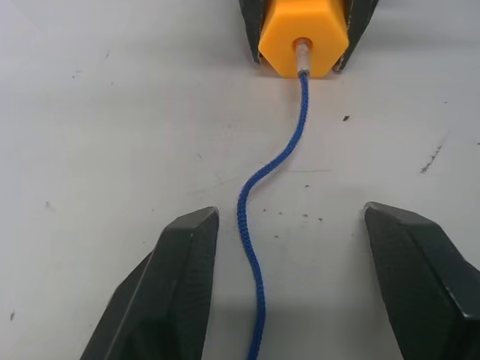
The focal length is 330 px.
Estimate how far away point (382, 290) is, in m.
0.081
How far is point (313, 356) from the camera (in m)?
0.085
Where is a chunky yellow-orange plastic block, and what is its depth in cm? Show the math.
Position in the image: (304, 11)
Edges: (261, 30), (345, 30)
Apparent size = 345 - 261 = 84 px
Physical size ≈ 2.8 cm
Distance from the camera = focal length · physical size / apparent size = 330 · 2.8 / 84 = 11.0 cm
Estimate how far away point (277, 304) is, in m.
0.091
